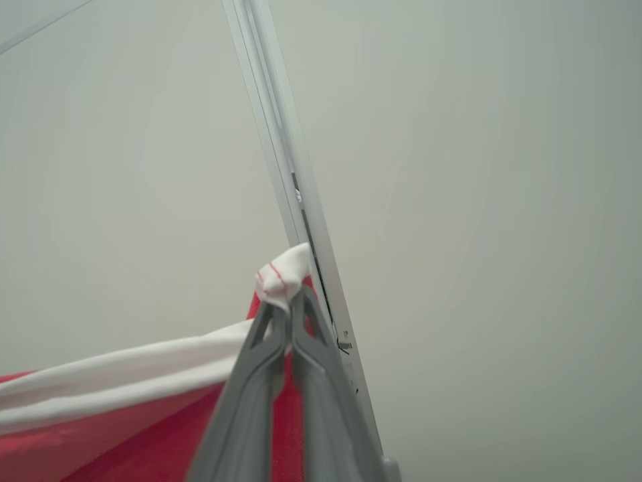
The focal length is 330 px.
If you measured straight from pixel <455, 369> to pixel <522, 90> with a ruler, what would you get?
18.3 in.
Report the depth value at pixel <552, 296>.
22.3 in.
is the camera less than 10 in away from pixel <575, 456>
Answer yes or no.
No.
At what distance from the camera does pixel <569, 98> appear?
21.4 in.
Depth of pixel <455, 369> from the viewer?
23.3 in.
